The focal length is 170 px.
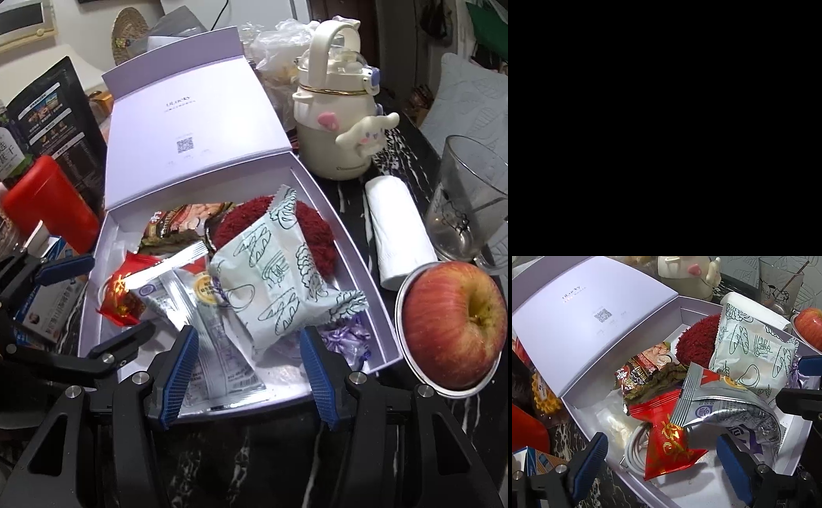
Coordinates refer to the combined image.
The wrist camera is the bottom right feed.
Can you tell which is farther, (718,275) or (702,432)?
(718,275)

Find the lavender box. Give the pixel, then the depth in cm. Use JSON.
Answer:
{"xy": [793, 466], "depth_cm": 8.8}

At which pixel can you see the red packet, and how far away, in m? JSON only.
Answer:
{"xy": [669, 447], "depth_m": 0.105}

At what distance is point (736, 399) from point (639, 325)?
0.493 ft

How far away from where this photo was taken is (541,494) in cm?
5.0

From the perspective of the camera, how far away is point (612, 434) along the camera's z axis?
0.465 ft

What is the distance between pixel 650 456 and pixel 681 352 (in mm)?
114

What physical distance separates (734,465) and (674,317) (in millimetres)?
226

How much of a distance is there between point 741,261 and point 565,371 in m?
0.736

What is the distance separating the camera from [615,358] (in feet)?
0.648

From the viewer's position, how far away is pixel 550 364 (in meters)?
0.166

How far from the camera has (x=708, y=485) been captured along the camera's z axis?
13.4cm

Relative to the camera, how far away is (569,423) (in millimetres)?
204

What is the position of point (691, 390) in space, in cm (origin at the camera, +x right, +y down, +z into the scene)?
(2.0, 0.7, 13.0)

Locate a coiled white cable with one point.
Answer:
(634, 450)

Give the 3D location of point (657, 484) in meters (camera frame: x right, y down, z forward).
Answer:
(-0.009, 0.102, 0.142)

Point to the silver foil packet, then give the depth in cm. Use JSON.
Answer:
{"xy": [726, 412], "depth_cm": 11.0}

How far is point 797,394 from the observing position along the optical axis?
0.080m

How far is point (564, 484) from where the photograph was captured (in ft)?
0.190

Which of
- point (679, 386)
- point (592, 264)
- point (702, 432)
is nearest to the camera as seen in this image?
point (702, 432)

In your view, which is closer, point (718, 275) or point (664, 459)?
point (664, 459)
